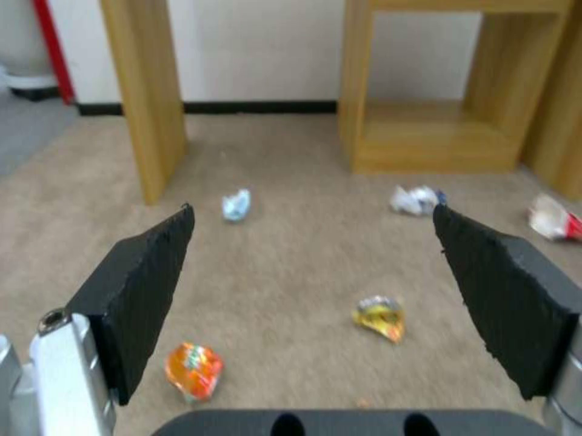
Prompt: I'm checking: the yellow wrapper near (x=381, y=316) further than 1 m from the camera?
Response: no

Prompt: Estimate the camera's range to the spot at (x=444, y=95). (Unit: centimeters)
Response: 137.5 cm

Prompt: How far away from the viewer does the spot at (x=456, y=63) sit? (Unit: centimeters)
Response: 132.3 cm

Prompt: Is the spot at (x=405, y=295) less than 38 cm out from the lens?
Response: no

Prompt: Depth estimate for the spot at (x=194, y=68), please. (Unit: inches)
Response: 52.4 in

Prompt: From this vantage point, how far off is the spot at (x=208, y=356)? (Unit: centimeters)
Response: 51.2 cm

